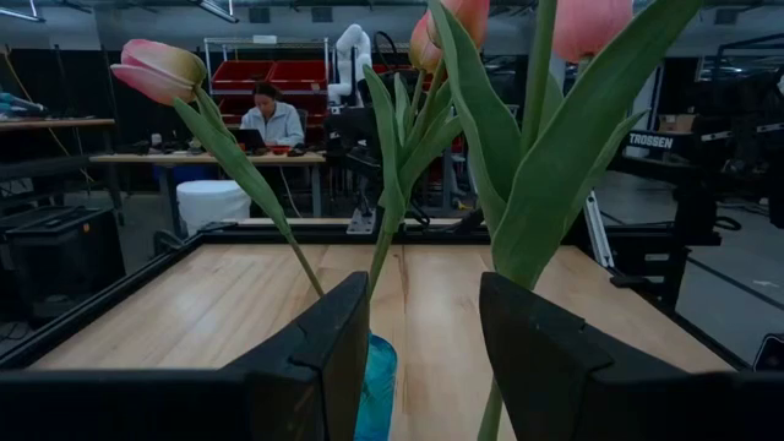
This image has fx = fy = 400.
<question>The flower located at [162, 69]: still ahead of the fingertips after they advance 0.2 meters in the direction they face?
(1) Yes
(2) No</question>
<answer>2</answer>
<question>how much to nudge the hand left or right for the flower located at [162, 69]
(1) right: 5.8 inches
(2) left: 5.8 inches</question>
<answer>2</answer>
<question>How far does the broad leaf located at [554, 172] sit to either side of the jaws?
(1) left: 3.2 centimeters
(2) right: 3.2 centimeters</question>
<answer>2</answer>
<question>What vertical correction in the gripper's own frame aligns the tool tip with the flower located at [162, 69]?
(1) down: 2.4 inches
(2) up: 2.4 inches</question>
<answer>2</answer>
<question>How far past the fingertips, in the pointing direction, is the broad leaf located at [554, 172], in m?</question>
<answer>0.007 meters</answer>
